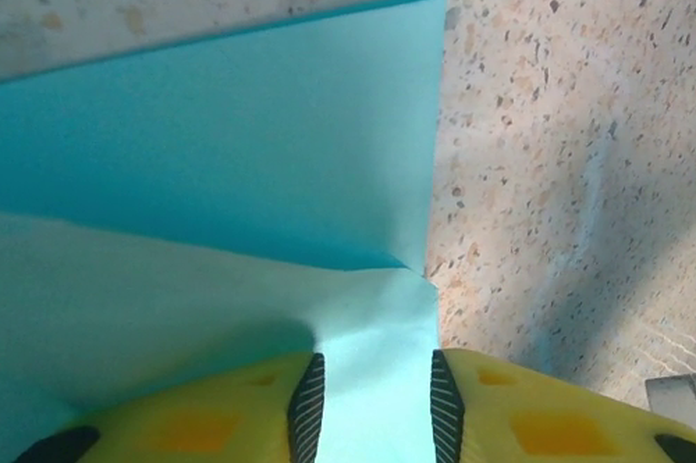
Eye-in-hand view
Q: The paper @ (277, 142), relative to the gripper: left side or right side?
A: Left
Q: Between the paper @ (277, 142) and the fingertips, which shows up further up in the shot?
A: The paper @ (277, 142)
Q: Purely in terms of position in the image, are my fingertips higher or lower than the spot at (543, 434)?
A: Higher
